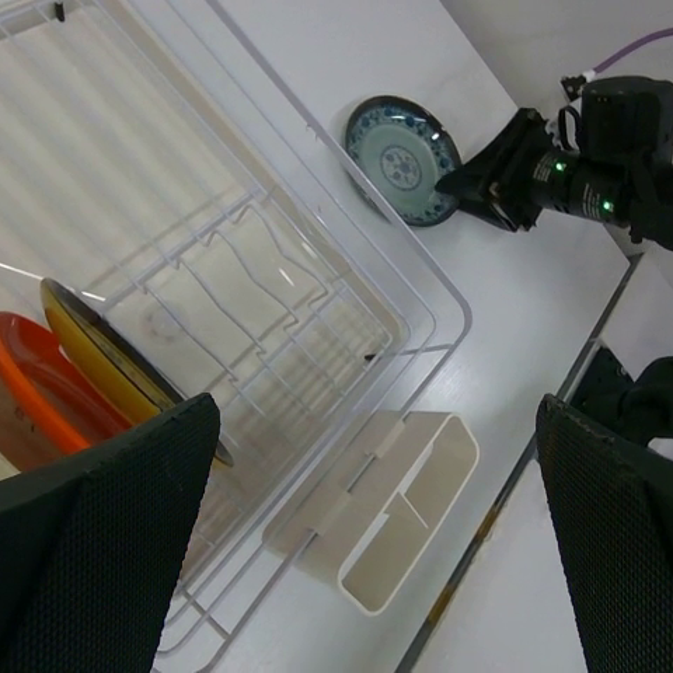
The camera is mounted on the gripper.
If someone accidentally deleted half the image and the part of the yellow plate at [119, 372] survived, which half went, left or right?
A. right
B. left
A
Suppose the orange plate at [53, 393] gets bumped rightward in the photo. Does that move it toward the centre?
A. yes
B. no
A
